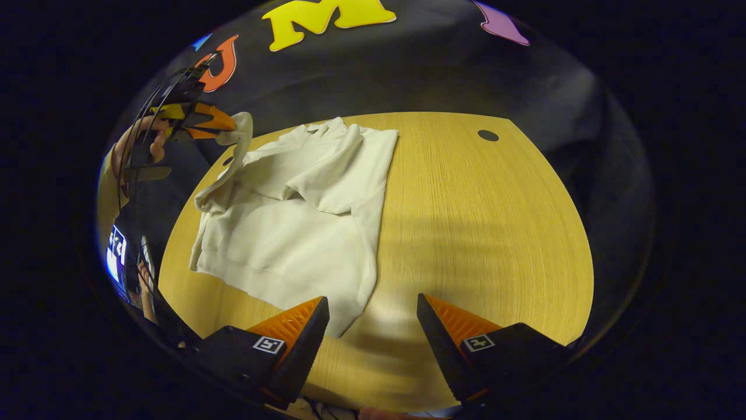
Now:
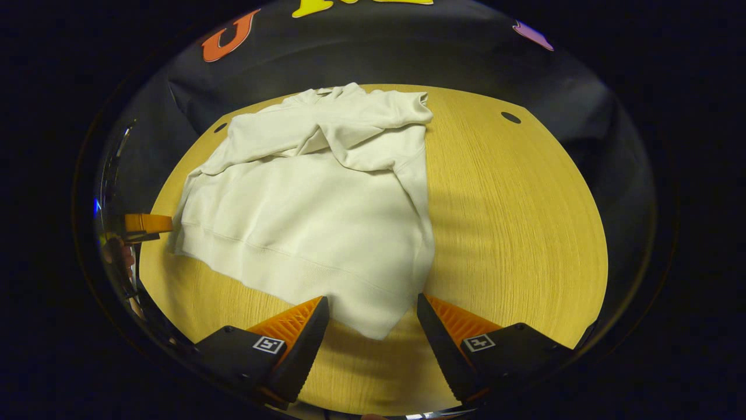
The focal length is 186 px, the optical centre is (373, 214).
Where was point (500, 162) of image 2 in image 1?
[460, 191]
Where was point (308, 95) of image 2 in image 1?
[299, 132]
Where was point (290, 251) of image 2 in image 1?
[279, 273]
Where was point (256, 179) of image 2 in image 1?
[255, 217]
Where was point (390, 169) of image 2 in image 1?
[350, 212]
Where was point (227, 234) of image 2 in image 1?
[237, 259]
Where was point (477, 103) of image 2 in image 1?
[453, 125]
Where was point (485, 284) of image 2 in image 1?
hidden
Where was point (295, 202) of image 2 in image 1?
[282, 238]
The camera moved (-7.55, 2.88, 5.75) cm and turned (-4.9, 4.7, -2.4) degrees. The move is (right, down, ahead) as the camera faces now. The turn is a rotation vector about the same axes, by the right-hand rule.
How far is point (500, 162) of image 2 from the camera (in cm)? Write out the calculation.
Match in image 1: (460, 191)
Lens distortion: too large to triangulate
Depth by eye ≈ 23.0 cm
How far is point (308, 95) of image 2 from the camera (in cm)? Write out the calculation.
Match in image 1: (299, 132)
Lens distortion: too large to triangulate
Depth by eye ≈ 38.0 cm
